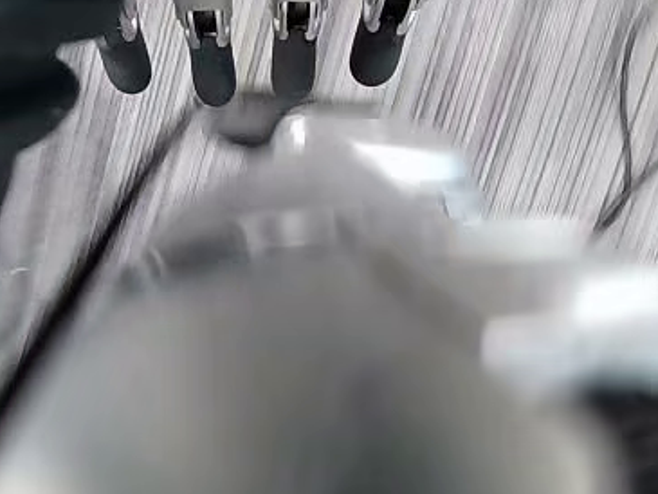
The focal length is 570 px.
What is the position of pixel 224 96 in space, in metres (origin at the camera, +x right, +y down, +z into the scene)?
(-0.031, -0.045, 0.168)

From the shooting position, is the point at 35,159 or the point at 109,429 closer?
the point at 109,429

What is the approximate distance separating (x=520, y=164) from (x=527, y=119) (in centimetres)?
4.0

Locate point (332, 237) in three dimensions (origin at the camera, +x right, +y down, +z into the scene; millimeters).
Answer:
(1, -3, 192)

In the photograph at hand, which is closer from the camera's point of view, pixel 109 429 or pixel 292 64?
pixel 109 429

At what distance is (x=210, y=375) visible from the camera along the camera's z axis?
0.133 m

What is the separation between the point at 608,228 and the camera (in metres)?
0.540

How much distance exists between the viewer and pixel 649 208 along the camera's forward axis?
534mm

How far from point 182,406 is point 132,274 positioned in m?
0.062

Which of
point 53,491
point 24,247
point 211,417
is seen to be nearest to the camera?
point 53,491

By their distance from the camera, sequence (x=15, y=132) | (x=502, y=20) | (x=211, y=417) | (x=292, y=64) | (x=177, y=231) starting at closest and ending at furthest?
(x=15, y=132)
(x=211, y=417)
(x=292, y=64)
(x=177, y=231)
(x=502, y=20)

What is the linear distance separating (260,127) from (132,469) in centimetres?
49.0

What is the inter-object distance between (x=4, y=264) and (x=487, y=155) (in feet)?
1.783

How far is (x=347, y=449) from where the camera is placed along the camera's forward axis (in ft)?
0.412

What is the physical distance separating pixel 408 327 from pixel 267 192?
0.096 metres

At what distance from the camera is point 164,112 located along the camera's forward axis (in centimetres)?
58.7

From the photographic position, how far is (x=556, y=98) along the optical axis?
535 mm

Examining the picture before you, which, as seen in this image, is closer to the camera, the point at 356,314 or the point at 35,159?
the point at 356,314

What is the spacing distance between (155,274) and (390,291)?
0.070 meters

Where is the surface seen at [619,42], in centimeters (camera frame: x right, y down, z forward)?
(24.3, -17.4, 52.3)

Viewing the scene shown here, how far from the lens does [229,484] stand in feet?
0.374

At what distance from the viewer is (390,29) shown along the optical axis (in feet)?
0.480

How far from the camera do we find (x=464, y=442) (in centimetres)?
13.1
